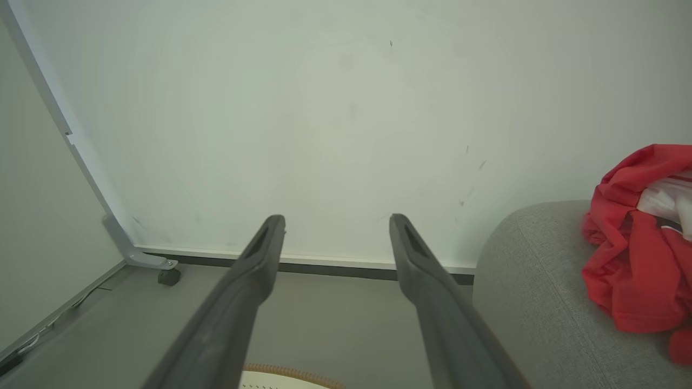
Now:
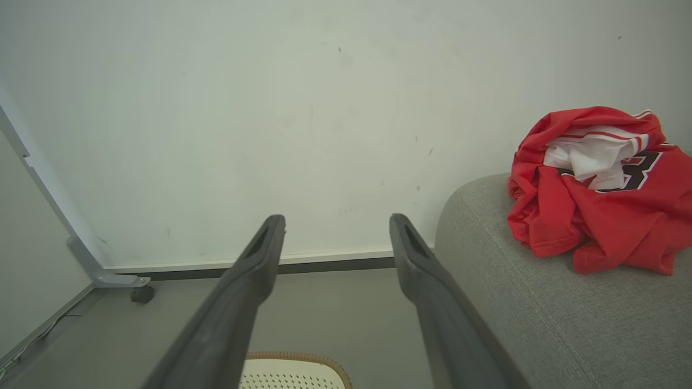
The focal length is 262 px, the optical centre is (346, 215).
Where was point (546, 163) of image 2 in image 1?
[641, 208]
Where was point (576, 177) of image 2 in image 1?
[685, 235]
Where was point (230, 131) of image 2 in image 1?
[265, 124]
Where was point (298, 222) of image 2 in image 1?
[327, 224]
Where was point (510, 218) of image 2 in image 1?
[586, 271]
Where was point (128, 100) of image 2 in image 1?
[167, 84]
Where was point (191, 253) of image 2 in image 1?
[218, 242]
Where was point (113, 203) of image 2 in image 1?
[148, 185]
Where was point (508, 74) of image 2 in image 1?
[590, 83]
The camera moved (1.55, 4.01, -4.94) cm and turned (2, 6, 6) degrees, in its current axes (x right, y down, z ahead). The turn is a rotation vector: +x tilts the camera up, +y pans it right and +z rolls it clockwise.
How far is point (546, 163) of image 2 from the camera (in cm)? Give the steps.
Same point in image 1: (641, 208)
Lens distortion: too large to triangulate
Depth by eye ≈ 33.9 cm
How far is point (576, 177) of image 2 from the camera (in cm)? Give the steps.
Same point in image 1: (685, 235)
Lens distortion: too large to triangulate
Depth by eye ≈ 29.8 cm
